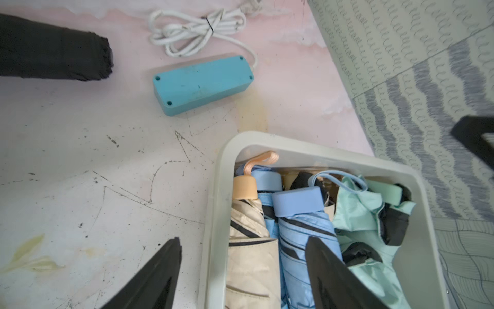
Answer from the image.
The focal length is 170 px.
### State the up/down offset of the storage box @ x=415, y=263 from the gripper's pointing line in the gripper's own frame. Report lengths in m.
down: 0.136

### How far past the fingertips, in the pointing direction, is the storage box @ x=415, y=263 (m)? Leave out the unit.
0.076

